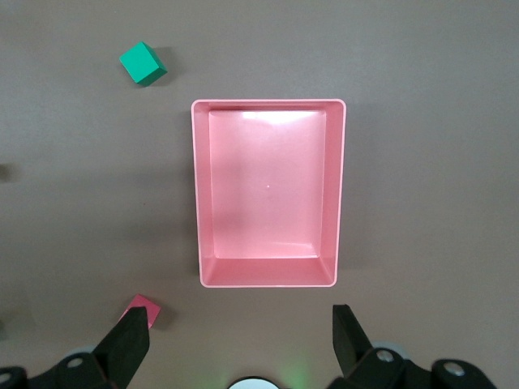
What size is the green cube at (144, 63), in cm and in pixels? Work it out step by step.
True span ≈ 5.6 cm
Edges: (129, 74), (156, 55)
Apparent span = sqrt((156 - 129)^2 + (74 - 55)^2) = 33 px
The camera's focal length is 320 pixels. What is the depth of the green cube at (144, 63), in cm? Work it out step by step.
Depth = focal length * true span / apparent span = 320 * 5.6 / 33 = 54.3 cm
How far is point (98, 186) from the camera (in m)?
0.617
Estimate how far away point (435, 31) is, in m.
0.547
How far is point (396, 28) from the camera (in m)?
0.547
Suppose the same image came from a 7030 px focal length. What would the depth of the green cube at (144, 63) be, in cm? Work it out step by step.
Depth = focal length * true span / apparent span = 7030 * 5.6 / 33 = 1193.0 cm
